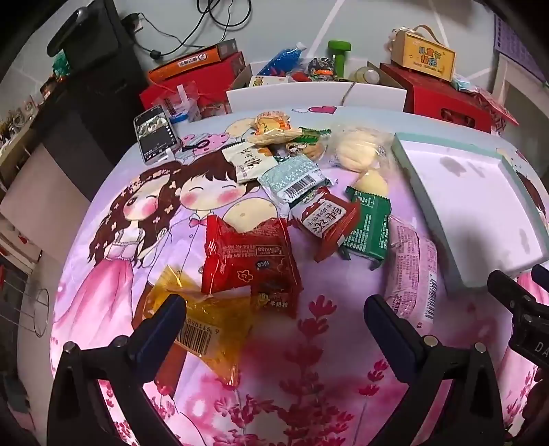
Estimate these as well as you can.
Input: what depth is the surface at (411, 239) at
In millimetres, please.
Output: 149 millimeters
Input: Tell me the distance between the surface at (353, 114) and the surface at (177, 279). In millimetres, please.
Output: 386 millimeters
Input: Let me know the depth of the surface at (441, 325). In millimetres, please.
Output: 136 millimeters
Input: How far does the surface at (361, 135) lie from the point of view of this shot? In millimetres, please.
Output: 220 millimeters
Input: What's the range from the camera to the surface at (177, 279)? In millimetres, please.
Output: 189 millimeters
Input: What's the distance from my viewpoint to the surface at (99, 262)? In millimetres, please.
Output: 228 millimeters
Input: Is it more than 220 millimeters from the camera to the surface at (353, 114)? (yes/no)
Output: yes
Input: For this image, determine the depth of the surface at (393, 343). In millimetres, please.
Output: 71 millimeters
